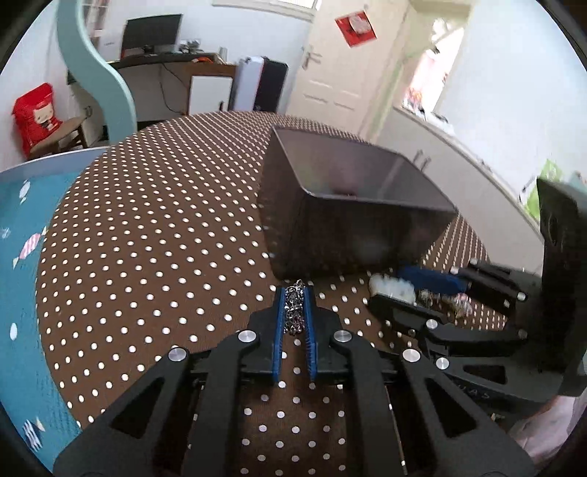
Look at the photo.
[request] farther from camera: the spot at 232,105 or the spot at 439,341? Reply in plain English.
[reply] That would be the spot at 232,105.
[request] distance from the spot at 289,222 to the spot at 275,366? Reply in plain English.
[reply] Roughly 7 centimeters.
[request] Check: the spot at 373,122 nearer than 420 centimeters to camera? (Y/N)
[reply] Y.
